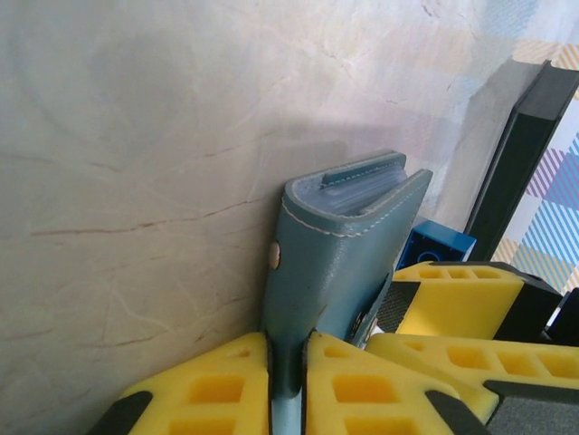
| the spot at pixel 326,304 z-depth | 8.3 cm |
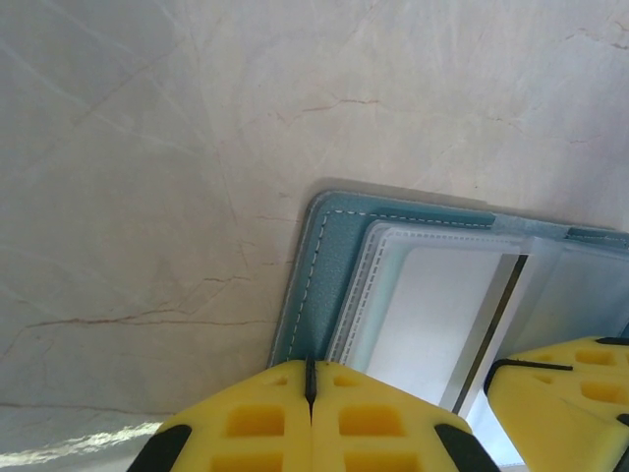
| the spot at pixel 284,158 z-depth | 7.2 cm |
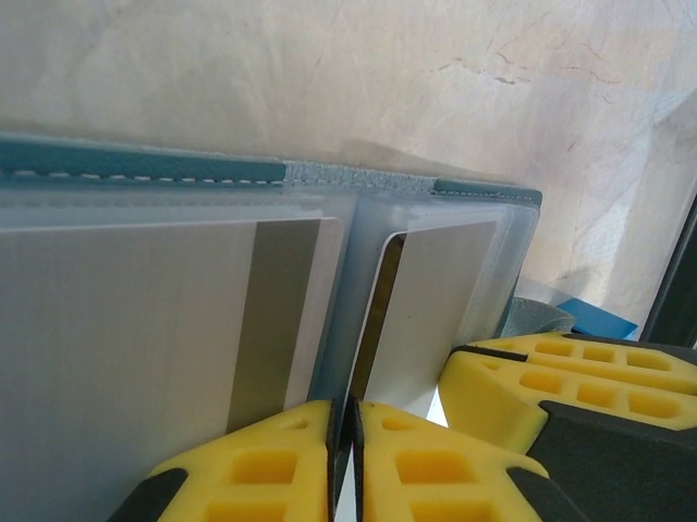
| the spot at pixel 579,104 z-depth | 14.0 cm |
